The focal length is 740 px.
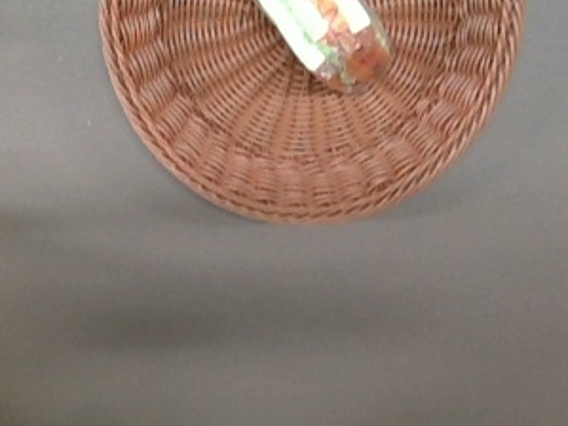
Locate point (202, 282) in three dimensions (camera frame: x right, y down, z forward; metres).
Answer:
(-0.072, 0.062, 0.645)

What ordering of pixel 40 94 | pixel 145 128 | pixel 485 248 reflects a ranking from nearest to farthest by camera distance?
pixel 145 128
pixel 40 94
pixel 485 248

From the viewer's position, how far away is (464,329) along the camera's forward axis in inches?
25.94

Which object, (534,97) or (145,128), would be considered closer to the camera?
(145,128)

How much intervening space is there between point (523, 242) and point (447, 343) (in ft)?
0.36

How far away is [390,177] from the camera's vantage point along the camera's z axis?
57.3cm

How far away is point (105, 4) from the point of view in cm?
53.0

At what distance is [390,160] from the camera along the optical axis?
0.58 m

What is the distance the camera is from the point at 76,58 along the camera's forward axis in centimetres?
59.3

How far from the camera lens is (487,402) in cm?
67.9

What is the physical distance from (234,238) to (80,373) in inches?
7.79

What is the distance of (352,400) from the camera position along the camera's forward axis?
2.224ft

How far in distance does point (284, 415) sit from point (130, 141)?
0.945 ft

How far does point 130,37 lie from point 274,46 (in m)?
0.11

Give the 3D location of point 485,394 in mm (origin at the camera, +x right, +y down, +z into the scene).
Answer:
(186, 168, 676)

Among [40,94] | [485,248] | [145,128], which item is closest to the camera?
[145,128]

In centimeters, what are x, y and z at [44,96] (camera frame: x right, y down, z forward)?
(-19.3, -9.3, 60.1)

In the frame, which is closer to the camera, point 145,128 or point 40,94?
point 145,128

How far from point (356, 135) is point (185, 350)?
0.803ft

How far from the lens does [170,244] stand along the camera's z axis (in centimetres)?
63.5

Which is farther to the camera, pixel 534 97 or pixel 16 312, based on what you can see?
pixel 16 312

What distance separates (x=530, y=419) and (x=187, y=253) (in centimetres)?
35.6

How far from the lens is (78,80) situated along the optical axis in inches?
23.53
